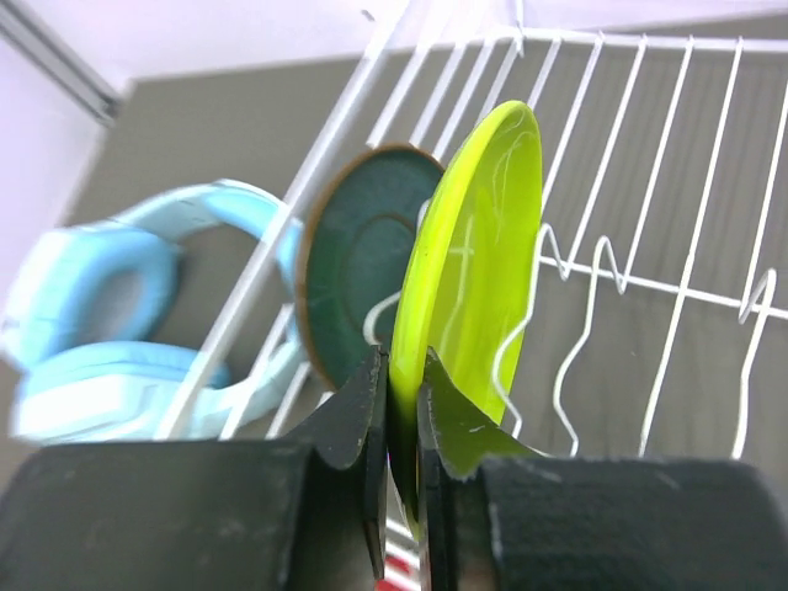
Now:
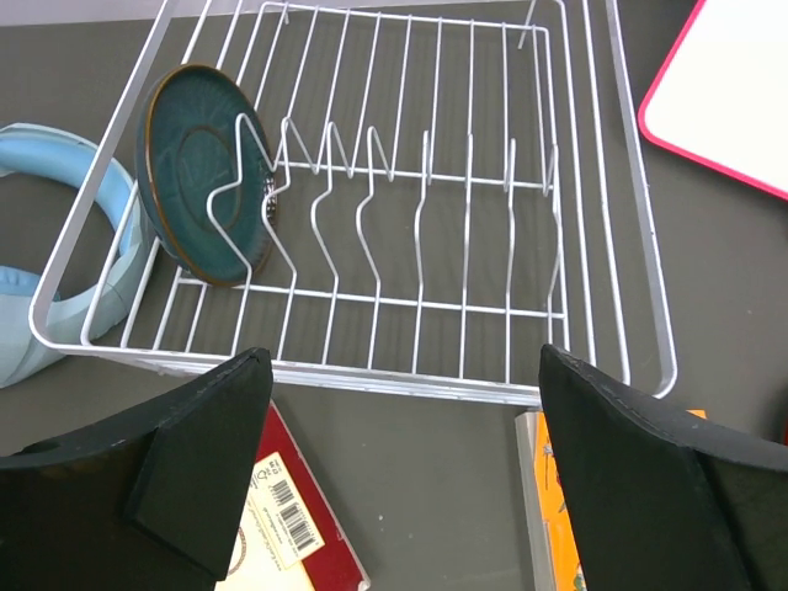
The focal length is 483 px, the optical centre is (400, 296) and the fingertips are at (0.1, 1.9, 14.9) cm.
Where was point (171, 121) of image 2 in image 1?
[351, 209]
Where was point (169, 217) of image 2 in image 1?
[320, 325]
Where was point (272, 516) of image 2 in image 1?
out of view
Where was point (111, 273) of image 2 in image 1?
[272, 363]
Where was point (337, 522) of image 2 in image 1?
out of view
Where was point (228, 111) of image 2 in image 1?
[421, 192]
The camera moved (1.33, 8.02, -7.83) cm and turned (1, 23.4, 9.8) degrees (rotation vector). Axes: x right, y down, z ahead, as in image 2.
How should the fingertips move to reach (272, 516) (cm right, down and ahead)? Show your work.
Match in image 1: out of view, so can't triangulate
Estimated depth ≈ 28.0 cm
Right of the camera ≈ -7.5 cm
Down from the camera ≈ 12.9 cm
From the fingertips = (right, down, depth) - fingertips = (-7.5, 12.9, 28.0) - (0.1, 1.9, 14.9) = (-7.6, 11.0, 13.1) cm
Between the fingers? no
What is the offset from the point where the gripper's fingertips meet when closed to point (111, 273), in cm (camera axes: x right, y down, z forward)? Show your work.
Match in image 1: (272, 363)
Lens distortion: small
Without the rotation = (272, 363) rotated by (-1, -23.4, -9.8) degrees = (39, 433)
Shift in y = 433 - 273 = 160 px
Pixels from centre = 433 - 296 = 137 px
Depth = (focal length * move down - pixels from centre * move ahead) / shift = (483 * 8.02 - 137 * (-7.83)) / 160 = (3873.66 - (-1072.71)) / 160 = 4946.37 / 160 = 30.9 cm
Right of the camera ≈ -18.7 cm
Down from the camera ≈ -1.4 cm
From the fingertips = (right, down, depth) - fingertips = (-18.7, -1.4, 30.9) - (0.1, 1.9, 14.9) = (-18.8, -3.3, 16.0) cm
Between the fingers? no
